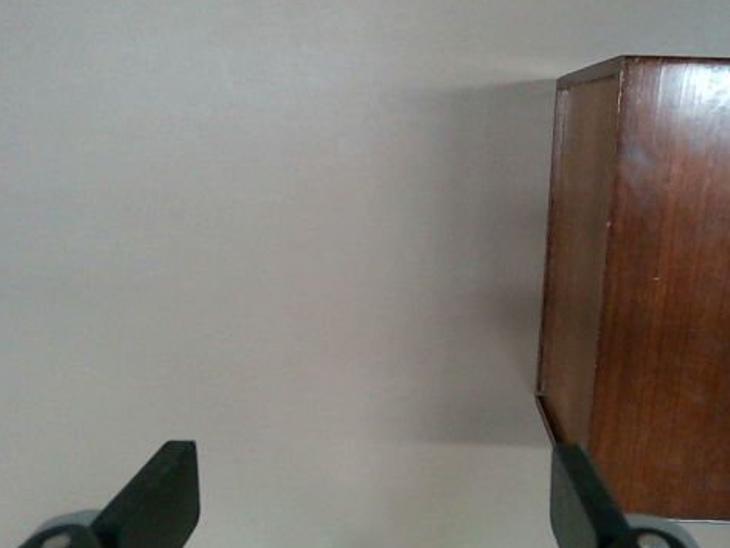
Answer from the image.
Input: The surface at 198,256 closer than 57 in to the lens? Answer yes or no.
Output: Yes.
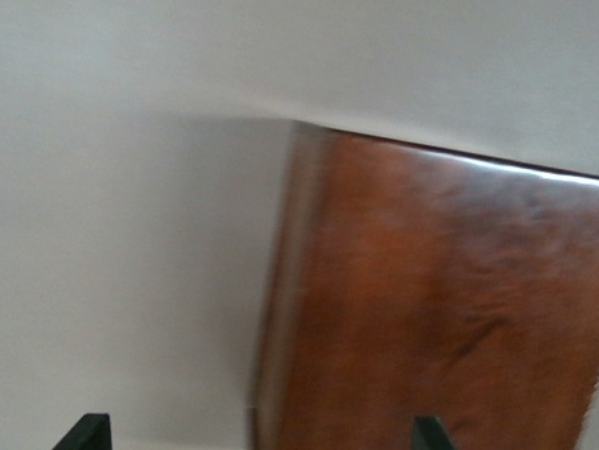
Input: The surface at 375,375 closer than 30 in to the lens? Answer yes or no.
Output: Yes.
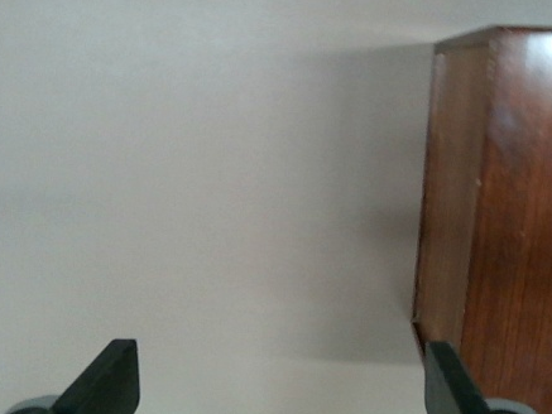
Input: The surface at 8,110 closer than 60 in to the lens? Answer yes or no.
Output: Yes.
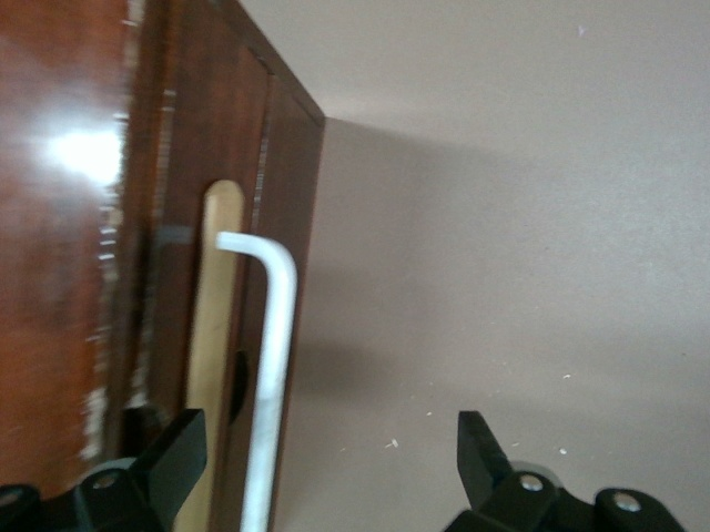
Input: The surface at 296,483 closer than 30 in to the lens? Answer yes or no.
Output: Yes.
